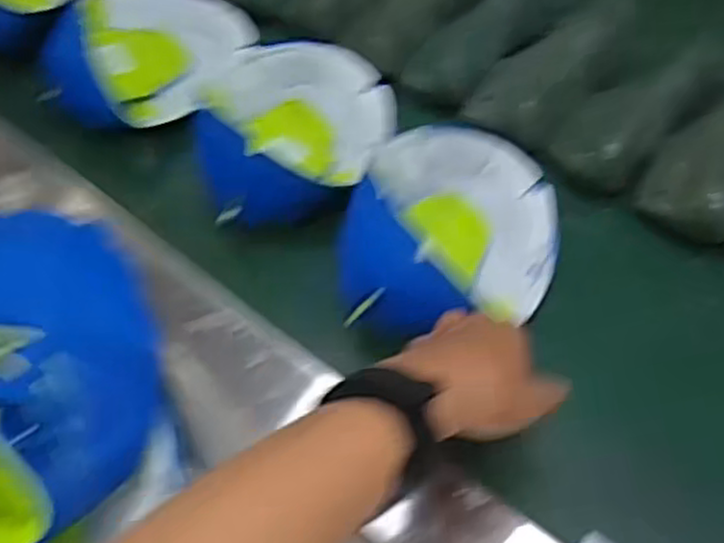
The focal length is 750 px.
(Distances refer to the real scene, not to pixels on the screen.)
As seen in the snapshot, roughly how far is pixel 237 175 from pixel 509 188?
9.31 inches

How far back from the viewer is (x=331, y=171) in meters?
0.667

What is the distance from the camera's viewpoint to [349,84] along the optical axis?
2.507ft

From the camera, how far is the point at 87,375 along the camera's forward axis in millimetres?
450

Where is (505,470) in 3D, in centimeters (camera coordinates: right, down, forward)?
(9.5, 13.1, 49.1)

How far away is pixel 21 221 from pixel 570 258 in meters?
0.451

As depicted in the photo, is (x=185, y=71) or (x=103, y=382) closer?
(x=103, y=382)

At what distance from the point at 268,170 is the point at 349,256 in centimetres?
11.9

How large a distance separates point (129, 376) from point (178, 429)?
5.1 centimetres

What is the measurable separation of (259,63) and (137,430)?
376 millimetres

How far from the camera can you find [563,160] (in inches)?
25.57

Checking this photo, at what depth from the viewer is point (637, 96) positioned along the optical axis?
643 millimetres

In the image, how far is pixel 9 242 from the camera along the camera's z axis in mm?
489

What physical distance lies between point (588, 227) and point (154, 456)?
0.413 meters

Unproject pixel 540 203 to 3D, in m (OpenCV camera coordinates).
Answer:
(0.162, -0.062, 0.657)

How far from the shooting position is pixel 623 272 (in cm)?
67.1

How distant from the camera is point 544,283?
0.601 meters

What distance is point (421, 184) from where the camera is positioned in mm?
624

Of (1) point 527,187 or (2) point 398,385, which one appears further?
(1) point 527,187

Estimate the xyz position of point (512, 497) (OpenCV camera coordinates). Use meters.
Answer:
(0.100, 0.148, 0.488)

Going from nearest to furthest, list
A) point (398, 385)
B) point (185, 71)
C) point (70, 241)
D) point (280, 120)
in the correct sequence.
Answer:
point (398, 385) → point (70, 241) → point (280, 120) → point (185, 71)

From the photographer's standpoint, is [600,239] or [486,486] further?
[600,239]

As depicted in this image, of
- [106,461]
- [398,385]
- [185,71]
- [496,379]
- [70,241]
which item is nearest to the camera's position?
[398,385]
